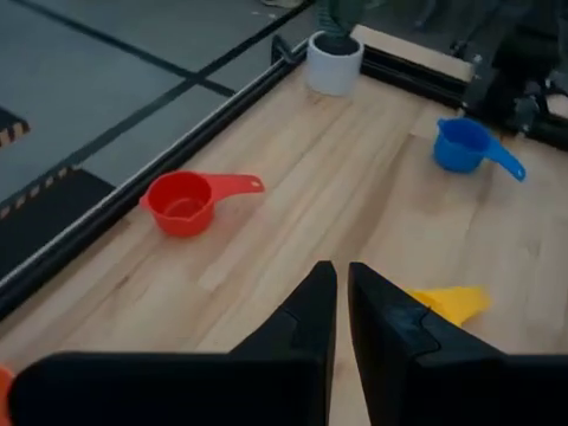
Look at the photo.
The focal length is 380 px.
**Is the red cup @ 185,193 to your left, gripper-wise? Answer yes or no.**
yes

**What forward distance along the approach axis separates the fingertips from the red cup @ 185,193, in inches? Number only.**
14.2

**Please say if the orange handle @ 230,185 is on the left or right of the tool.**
left

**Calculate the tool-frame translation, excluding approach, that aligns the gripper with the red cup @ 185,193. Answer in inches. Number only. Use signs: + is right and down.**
(-6.7, 3.2)

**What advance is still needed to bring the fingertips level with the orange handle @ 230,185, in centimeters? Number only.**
35.5

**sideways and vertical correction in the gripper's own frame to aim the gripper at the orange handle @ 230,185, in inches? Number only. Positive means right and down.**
(-4.4, 2.7)

